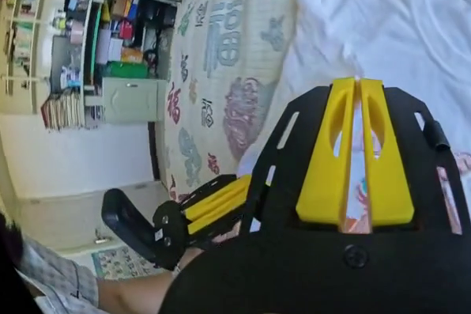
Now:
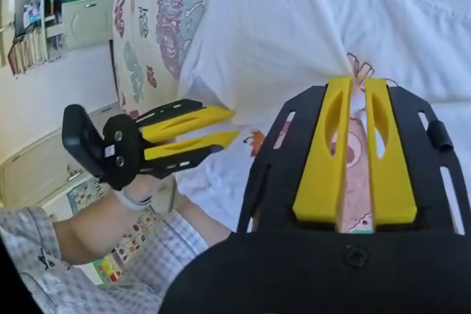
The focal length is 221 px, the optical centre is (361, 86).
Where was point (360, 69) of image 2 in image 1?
hidden
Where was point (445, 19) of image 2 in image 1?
out of view
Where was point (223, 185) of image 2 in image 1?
hidden
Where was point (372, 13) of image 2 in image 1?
[445, 104]
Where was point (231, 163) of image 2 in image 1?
hidden
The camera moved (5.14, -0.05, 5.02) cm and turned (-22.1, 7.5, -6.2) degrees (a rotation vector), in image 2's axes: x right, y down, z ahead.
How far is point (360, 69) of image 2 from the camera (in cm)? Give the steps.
Match in image 1: hidden, so can't triangulate
Depth by eye ≈ 18.9 cm
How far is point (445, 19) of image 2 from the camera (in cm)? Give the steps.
Match in image 1: out of view, so can't triangulate
Depth by eye ≈ 15.5 cm
